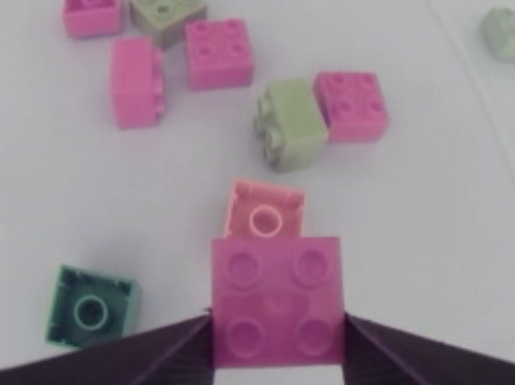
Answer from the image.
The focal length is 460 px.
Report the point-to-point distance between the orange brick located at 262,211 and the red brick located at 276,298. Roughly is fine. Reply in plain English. The direct distance between the orange brick located at 262,211 and the red brick located at 276,298 works out to 4 in.
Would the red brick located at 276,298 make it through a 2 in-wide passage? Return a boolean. true
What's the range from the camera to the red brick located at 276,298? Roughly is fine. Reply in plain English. The red brick located at 276,298 has a depth from the camera of 4 in.
